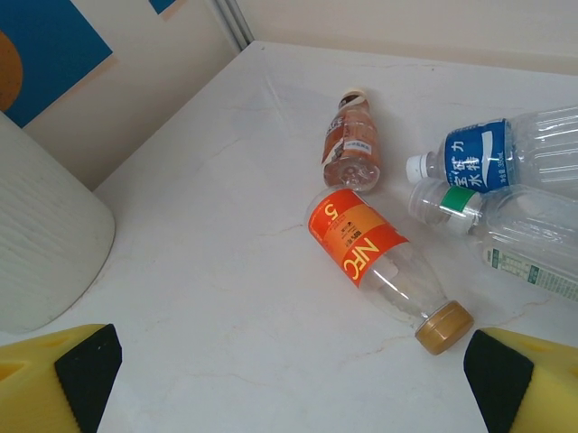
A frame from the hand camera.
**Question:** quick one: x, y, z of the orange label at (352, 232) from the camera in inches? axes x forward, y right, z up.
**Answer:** [11.4, 2.1, -0.5]

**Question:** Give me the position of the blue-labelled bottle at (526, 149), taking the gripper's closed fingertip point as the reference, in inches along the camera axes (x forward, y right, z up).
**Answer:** [7.2, 7.4, 3.4]

